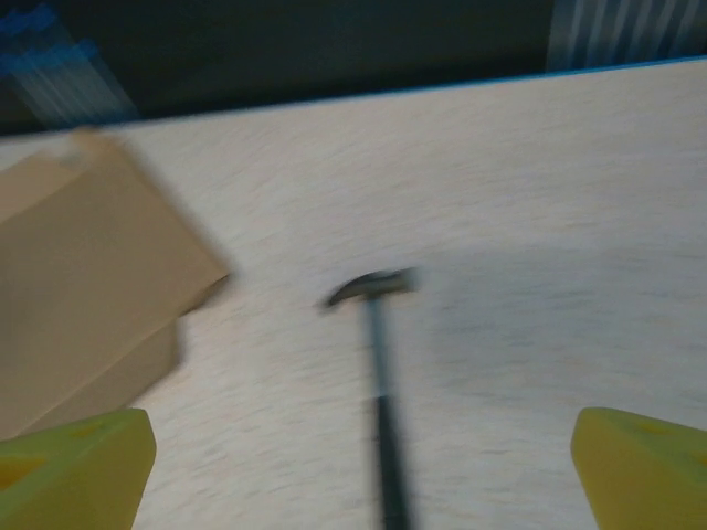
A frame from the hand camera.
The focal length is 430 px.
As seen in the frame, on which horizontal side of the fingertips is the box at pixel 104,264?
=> Left
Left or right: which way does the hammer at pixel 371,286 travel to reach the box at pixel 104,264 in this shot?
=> Left
